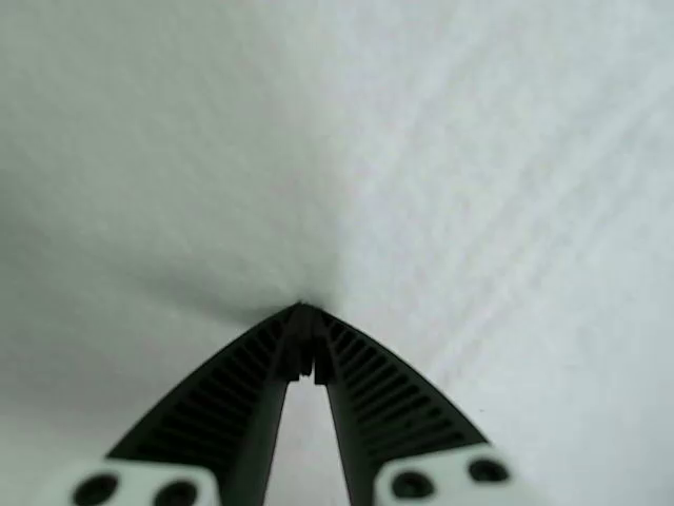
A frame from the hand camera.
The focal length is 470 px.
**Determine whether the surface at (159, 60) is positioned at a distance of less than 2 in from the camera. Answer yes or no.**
No

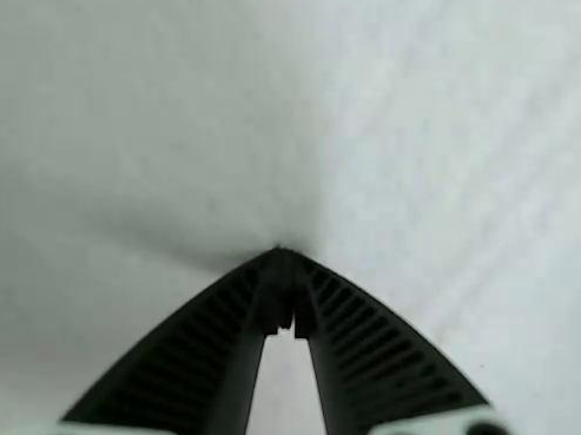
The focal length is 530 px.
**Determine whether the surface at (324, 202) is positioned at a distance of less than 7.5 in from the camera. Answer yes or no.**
Yes

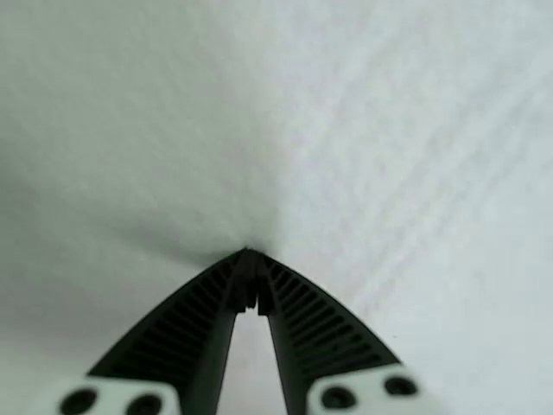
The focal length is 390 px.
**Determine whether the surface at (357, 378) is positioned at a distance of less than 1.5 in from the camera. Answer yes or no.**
No

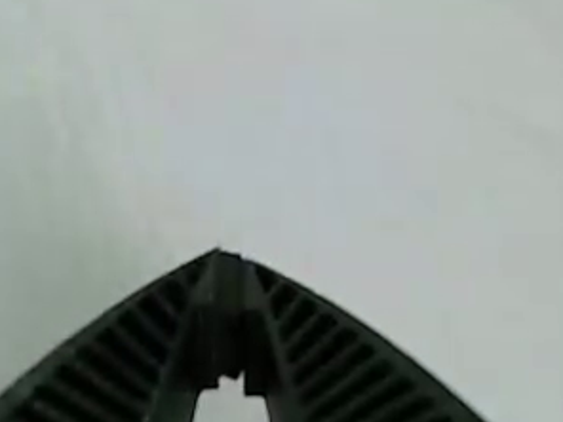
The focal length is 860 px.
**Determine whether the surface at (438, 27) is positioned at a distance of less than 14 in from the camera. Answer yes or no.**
Yes

